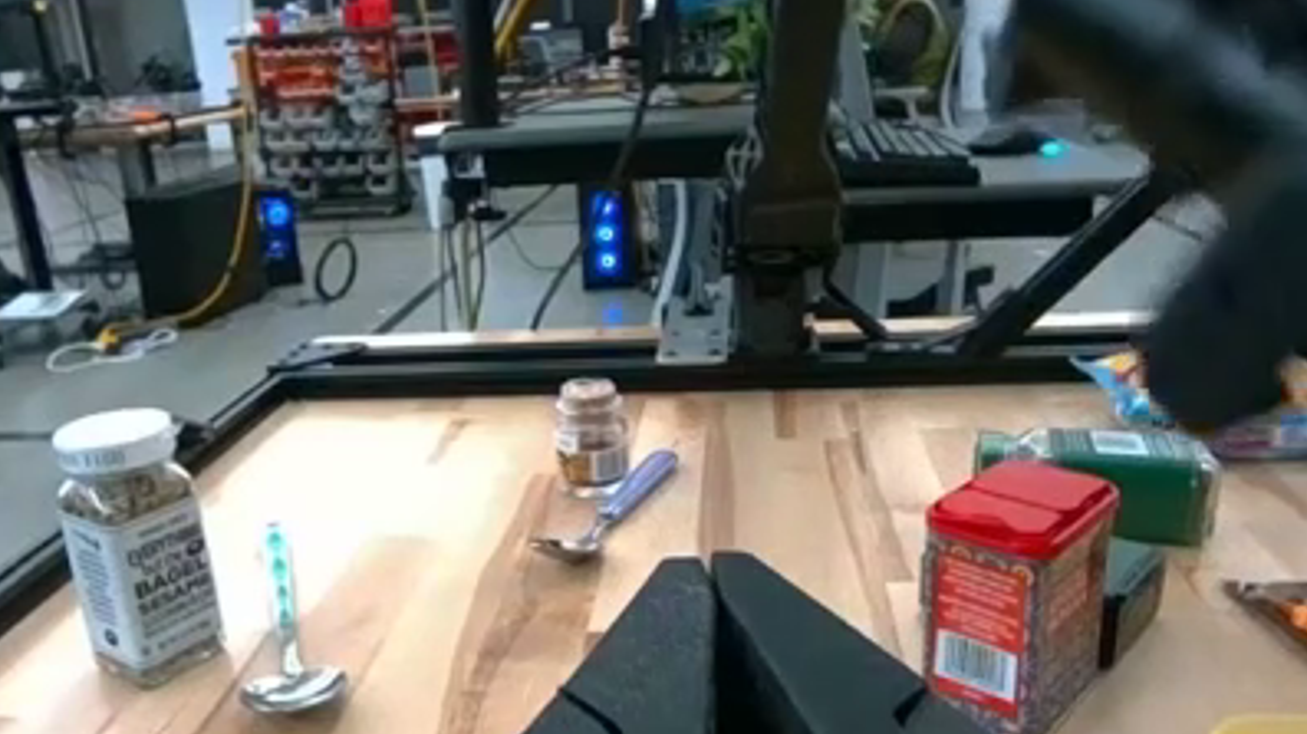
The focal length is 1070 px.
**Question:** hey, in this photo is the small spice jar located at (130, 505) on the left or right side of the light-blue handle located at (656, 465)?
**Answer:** left

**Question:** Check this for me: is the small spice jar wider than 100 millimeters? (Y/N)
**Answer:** N

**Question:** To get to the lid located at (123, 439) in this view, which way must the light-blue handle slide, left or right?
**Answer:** left

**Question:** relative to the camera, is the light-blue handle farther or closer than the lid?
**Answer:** farther

